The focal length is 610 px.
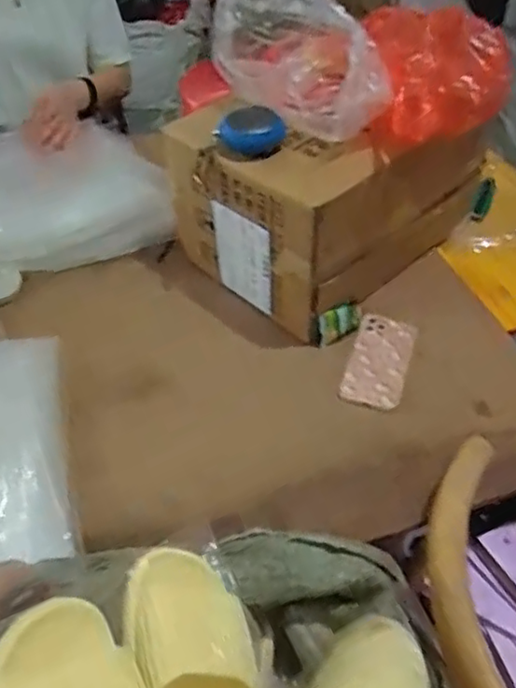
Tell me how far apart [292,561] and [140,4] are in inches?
94.98

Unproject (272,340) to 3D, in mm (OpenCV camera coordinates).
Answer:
(22, -6, 913)

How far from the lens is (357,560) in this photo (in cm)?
65.2

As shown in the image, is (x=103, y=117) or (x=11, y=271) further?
(x=103, y=117)

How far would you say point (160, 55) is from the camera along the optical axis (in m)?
2.41

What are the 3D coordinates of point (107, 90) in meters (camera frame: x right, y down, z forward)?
(-0.327, -0.552, 1.315)

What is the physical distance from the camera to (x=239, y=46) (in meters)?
0.79

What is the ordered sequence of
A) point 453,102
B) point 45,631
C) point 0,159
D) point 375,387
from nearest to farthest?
point 45,631 → point 453,102 → point 375,387 → point 0,159

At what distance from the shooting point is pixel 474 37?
0.76 m

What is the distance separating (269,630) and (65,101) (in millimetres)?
1022

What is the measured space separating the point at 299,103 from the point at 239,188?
0.14 meters

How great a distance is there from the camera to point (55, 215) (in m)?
1.28

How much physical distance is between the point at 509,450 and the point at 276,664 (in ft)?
1.22

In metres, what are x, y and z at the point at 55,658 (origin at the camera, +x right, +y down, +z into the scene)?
(-0.134, 0.208, 0.401)

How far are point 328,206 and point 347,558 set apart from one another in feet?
1.29

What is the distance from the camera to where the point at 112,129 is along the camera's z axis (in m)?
1.24

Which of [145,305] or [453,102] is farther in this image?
[145,305]

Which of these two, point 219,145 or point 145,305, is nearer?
point 219,145

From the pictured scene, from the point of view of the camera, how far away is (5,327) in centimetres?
88.6

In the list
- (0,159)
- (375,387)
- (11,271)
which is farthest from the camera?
(0,159)

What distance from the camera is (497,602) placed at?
29.03 inches

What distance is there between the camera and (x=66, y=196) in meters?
1.28

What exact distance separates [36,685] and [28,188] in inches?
42.30
